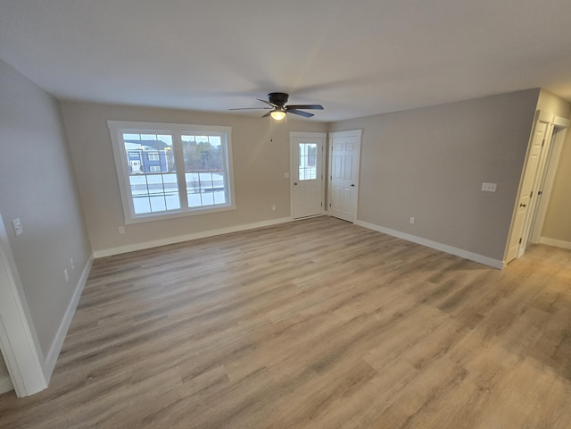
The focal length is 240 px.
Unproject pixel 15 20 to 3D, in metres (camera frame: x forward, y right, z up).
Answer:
(1.41, -1.60, 1.15)

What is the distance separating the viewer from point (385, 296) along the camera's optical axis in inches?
112

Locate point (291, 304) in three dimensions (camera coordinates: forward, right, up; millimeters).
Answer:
(2717, 66, -1021)

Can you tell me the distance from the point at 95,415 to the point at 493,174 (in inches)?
195

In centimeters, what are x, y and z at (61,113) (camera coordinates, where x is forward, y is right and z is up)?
(340, -319, 143)

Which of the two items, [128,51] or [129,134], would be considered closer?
[128,51]

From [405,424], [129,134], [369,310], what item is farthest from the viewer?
[129,134]

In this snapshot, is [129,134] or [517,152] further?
[129,134]

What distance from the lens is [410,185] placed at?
14.6 ft

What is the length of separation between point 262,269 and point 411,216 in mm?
3004

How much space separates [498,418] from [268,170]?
4.83 meters

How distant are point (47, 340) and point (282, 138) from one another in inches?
190

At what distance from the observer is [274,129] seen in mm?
5273

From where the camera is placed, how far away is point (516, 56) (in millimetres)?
1990

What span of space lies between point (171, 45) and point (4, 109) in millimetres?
1426

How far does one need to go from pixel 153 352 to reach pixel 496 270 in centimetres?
441

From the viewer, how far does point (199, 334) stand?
229cm

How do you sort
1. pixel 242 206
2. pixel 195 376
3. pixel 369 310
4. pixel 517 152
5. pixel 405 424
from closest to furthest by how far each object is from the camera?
1. pixel 405 424
2. pixel 195 376
3. pixel 369 310
4. pixel 517 152
5. pixel 242 206

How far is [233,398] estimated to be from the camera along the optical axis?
5.54ft

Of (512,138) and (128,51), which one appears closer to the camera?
(128,51)

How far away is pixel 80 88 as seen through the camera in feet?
9.30

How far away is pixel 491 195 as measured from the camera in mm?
3449

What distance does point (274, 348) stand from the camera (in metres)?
2.12
